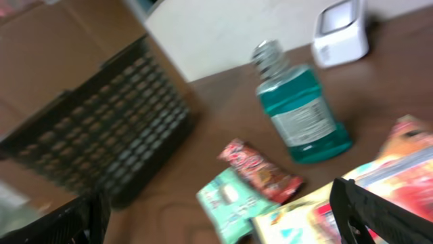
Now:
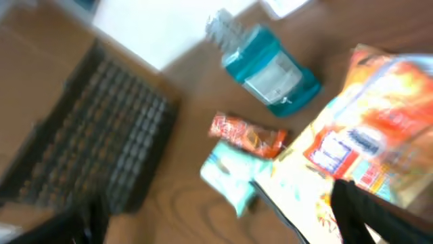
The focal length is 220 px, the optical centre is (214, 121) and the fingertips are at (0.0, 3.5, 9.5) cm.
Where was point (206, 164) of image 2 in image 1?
[207, 186]
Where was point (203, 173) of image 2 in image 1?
[202, 195]
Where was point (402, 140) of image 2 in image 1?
out of view
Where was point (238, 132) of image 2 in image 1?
[251, 165]
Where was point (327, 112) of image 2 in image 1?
[356, 175]
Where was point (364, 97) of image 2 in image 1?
[406, 172]
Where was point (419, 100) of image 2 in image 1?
out of view
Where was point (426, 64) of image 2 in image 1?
out of view
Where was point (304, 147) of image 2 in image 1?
[318, 205]
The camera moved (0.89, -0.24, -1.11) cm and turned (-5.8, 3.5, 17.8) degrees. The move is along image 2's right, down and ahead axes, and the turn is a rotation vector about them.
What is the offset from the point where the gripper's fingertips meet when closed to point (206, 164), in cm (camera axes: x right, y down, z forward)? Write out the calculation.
In image 1: (207, 186)
Lens distortion: small
Without the rotation = (207, 186) rotated by (5.8, -3.5, -17.8) degrees = (210, 164)
Disparity in x = 210 - 206 = 4 px, too small to triangulate
Estimated depth: about 35.2 cm
Right of the camera = (x - centre x) * depth / focal length = (206 - 214) * 35.2 / 220 = -1.3 cm
Down from the camera = (y - centre y) * depth / focal length = (164 - 121) * 35.2 / 220 = 6.9 cm
Offset = (right, down, depth) - fingertips = (-1.3, 6.9, 35.2) - (0.0, 3.5, 9.5) = (-1.3, 3.4, 25.7) cm
Between the fingers? no
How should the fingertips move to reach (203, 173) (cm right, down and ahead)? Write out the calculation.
In image 1: (202, 195)
Lens distortion: small
Without the rotation = (202, 195) rotated by (5.8, -3.5, -17.8) degrees = (208, 174)
Disparity in x = 208 - 203 = 5 px, too small to triangulate
Estimated depth: about 35.1 cm
Right of the camera = (x - centre x) * depth / focal length = (203 - 214) * 35.1 / 220 = -1.8 cm
Down from the camera = (y - centre y) * depth / focal length = (173 - 121) * 35.1 / 220 = 8.3 cm
Offset = (right, down, depth) - fingertips = (-1.8, 8.3, 35.1) - (0.0, 3.5, 9.5) = (-1.8, 4.8, 25.6) cm
Between the fingers? no
